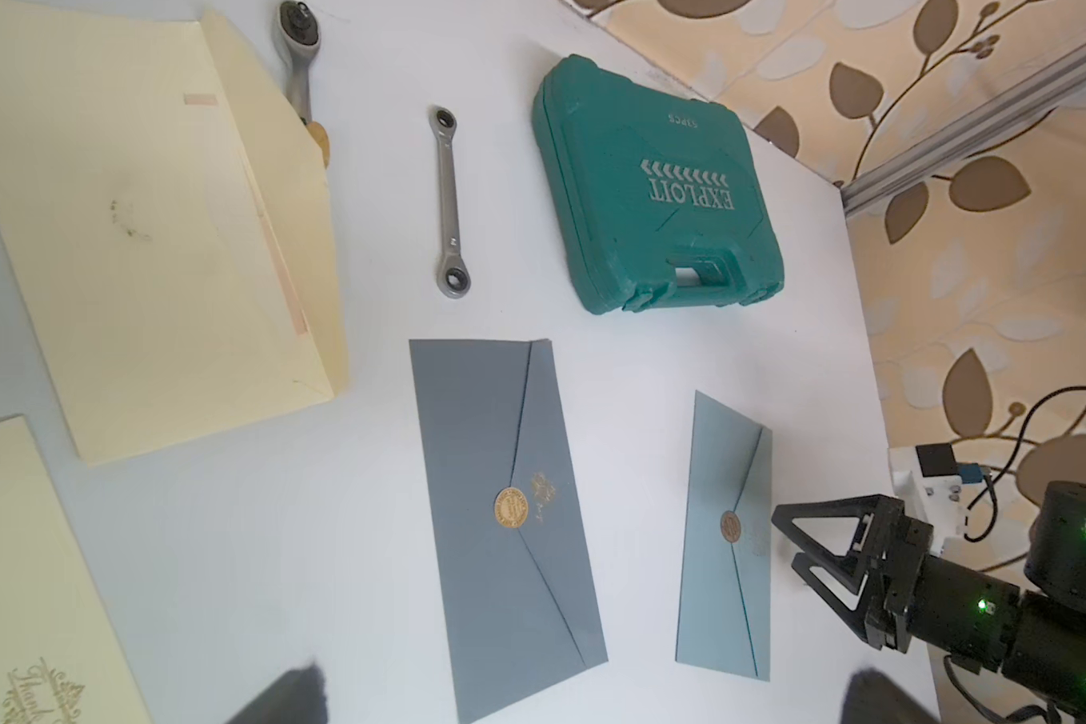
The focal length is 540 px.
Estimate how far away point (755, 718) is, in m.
0.445
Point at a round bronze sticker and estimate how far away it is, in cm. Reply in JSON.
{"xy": [510, 508], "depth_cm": 35.8}
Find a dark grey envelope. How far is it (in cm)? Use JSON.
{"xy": [516, 578], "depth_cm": 35.0}
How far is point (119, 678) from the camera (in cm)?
23.2
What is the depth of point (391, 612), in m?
0.301
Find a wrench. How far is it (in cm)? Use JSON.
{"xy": [452, 268], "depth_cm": 37.1}
